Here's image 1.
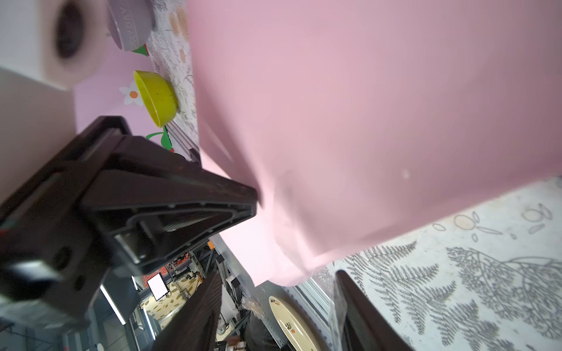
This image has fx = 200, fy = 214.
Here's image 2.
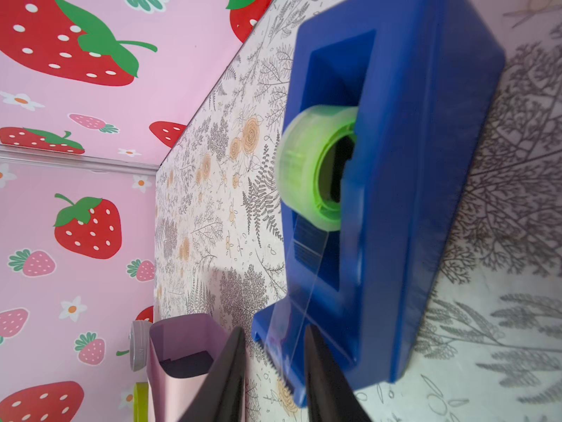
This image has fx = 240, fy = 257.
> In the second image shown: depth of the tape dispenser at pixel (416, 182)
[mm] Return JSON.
{"result_mm": 83}
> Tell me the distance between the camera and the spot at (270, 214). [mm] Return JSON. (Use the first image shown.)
{"result_mm": 123}
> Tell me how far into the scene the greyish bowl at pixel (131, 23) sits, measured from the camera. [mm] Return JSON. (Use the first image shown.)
{"result_mm": 309}
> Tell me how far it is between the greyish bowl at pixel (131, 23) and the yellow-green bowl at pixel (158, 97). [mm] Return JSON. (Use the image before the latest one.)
{"result_mm": 119}
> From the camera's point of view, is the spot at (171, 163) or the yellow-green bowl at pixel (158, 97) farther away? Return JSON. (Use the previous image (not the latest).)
{"result": "yellow-green bowl at pixel (158, 97)"}
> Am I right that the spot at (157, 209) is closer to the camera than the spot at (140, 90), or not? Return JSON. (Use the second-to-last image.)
{"result": true}
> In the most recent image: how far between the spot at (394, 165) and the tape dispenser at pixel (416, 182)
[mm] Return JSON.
{"result_mm": 14}
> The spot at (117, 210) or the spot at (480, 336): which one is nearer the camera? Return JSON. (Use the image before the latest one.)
{"result": "spot at (117, 210)"}
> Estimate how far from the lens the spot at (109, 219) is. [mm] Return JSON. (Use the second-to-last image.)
{"result_mm": 90}
